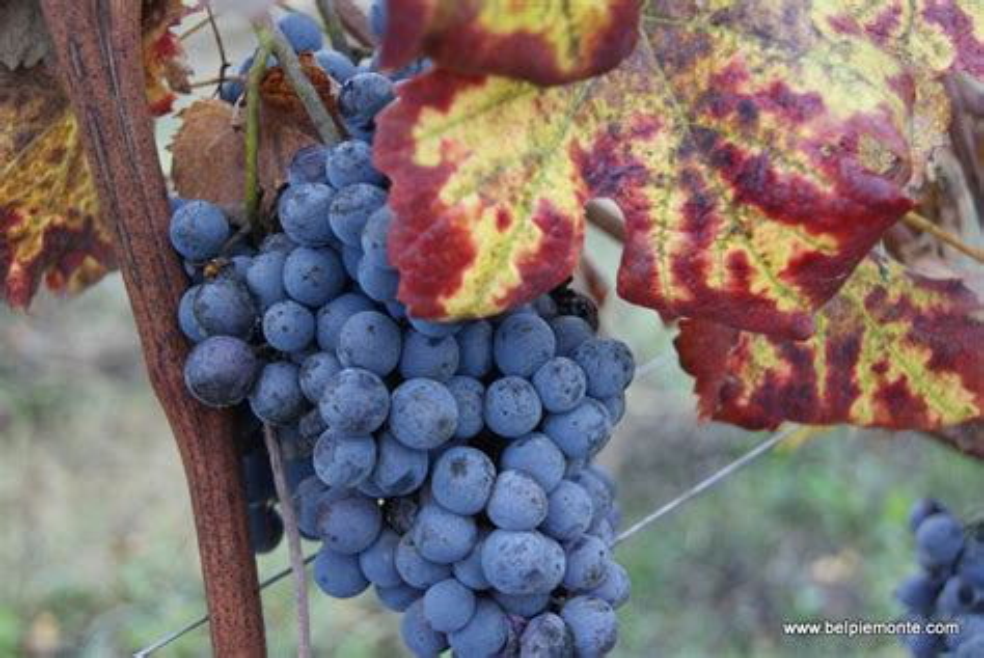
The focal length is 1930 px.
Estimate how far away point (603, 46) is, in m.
0.383
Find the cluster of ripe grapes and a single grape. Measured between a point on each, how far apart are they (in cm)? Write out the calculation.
Cluster of ripe grapes: pixel (414, 414), depth ≈ 42.7 cm
Single grape: pixel (522, 561), depth ≈ 43.4 cm
Offset in the image plane ≈ 4.1 cm
Depth offset = 43.4 - 42.7 = 0.7 cm
Straight-line distance = √(offset in the image plane² + depth offset²) = √(4.1² + 0.7²) = 4.2 cm
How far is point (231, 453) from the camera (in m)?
0.456
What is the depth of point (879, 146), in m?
0.413
